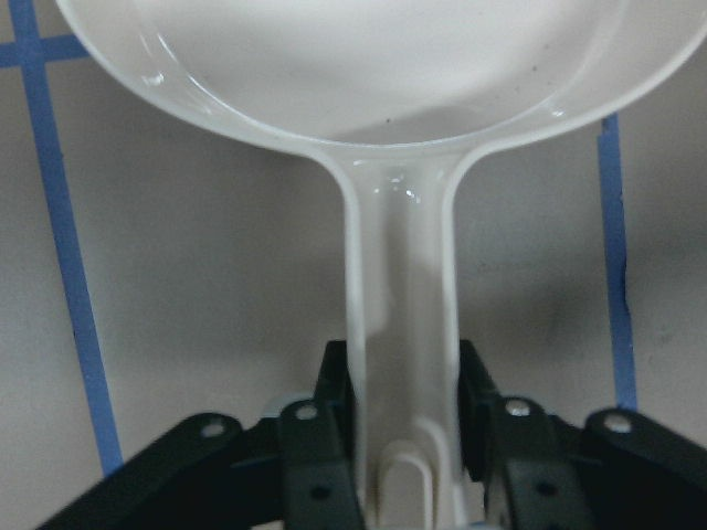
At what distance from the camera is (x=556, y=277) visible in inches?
9.14

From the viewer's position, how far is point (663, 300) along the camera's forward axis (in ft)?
0.770

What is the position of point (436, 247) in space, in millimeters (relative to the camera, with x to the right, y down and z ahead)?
(22, -4, 143)

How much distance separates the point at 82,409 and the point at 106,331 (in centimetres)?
3.6

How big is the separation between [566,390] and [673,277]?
0.236ft

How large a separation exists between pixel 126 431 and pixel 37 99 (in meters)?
0.150

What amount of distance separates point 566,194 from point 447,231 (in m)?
0.115

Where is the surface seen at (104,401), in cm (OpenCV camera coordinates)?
(-11.1, 6.0, 22.4)

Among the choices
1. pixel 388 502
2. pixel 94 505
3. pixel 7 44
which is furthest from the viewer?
pixel 7 44

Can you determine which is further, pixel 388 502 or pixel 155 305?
pixel 155 305

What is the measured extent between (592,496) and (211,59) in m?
0.176

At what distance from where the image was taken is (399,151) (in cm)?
15.5

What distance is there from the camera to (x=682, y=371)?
235mm

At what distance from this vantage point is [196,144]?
224mm

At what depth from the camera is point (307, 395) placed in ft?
0.382

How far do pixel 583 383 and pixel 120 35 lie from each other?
0.755ft

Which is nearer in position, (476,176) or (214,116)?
(214,116)

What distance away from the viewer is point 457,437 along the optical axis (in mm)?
132

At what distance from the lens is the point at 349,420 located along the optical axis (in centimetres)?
12.6

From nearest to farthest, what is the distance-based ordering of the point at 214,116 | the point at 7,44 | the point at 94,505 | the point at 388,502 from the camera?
the point at 94,505, the point at 388,502, the point at 214,116, the point at 7,44

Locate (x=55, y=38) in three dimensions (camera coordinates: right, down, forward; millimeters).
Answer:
(-131, -98, 220)

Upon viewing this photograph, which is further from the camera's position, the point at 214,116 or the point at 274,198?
the point at 274,198

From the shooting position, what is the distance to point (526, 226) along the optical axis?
0.759 ft
